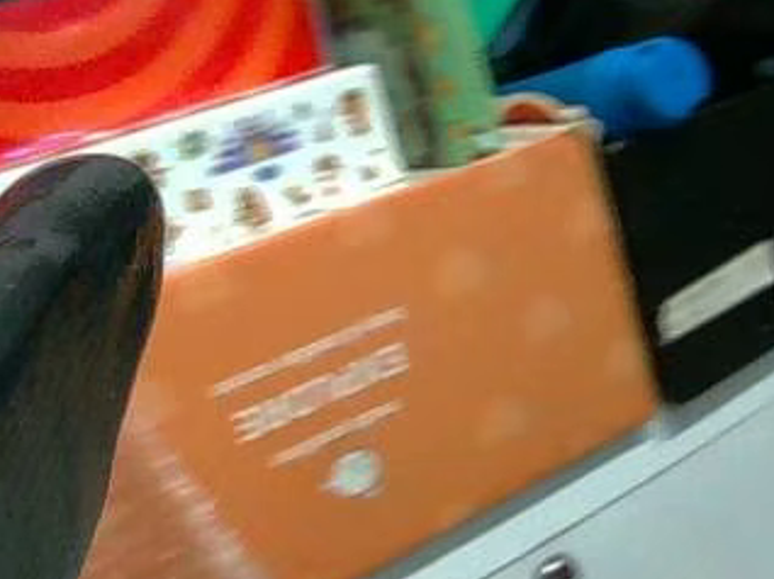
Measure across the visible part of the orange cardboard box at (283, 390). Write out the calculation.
Physical size ≈ 13.8 cm
Endpoints: (213, 258), (379, 569)
Apparent size = √((379 - 213)² + (569 - 258)²) = 353 px
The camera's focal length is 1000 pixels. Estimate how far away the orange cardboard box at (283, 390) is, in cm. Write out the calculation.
Distance = focal length · physical size / apparent size = 1000 · 13.8 / 353 = 39.1 cm
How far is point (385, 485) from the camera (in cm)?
38.0
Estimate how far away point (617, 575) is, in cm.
44.3
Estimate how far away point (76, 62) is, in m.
0.389
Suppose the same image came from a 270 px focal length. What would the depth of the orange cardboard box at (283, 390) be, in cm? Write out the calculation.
Distance = focal length · physical size / apparent size = 270 · 13.8 / 353 = 10.6 cm
